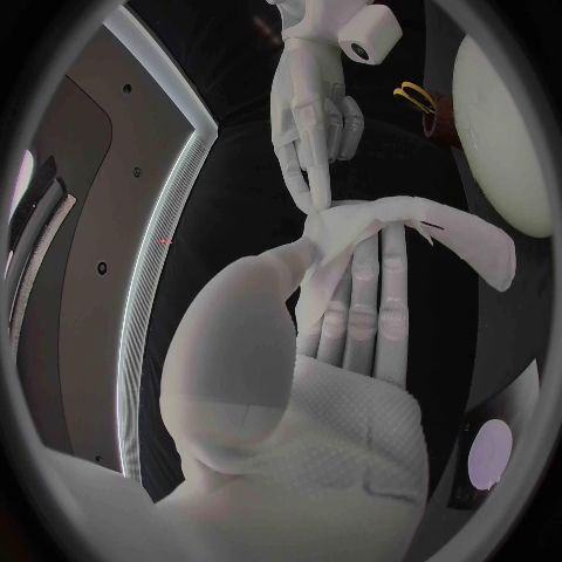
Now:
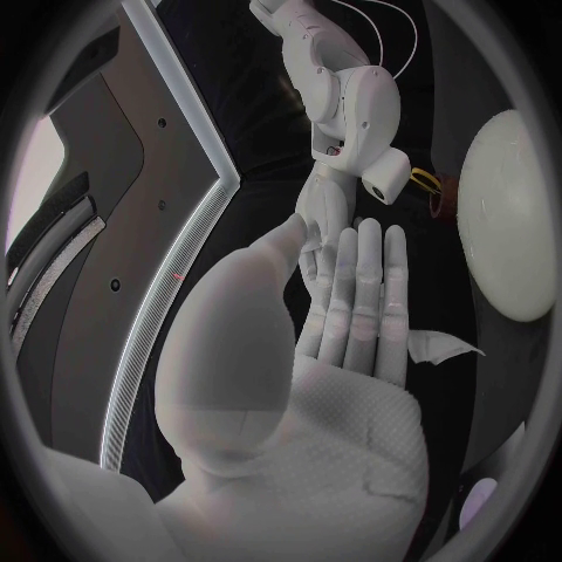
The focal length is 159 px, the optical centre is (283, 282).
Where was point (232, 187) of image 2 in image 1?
[210, 137]
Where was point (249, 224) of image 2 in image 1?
[231, 170]
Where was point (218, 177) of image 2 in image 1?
[193, 129]
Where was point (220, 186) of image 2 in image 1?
[197, 138]
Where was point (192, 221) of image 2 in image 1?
[171, 181]
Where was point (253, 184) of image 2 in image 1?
[232, 129]
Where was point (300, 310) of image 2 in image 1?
hidden
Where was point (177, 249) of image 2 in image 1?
[159, 213]
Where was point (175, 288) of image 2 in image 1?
[162, 254]
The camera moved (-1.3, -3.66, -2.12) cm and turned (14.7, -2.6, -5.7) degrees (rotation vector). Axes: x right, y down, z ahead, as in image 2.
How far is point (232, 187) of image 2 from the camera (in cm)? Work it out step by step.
Match in image 1: (210, 137)
Lens distortion: too large to triangulate
Depth ≈ 139.1 cm
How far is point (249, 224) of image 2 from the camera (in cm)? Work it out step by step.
Match in image 1: (231, 170)
Lens distortion: too large to triangulate
Depth ≈ 113.0 cm
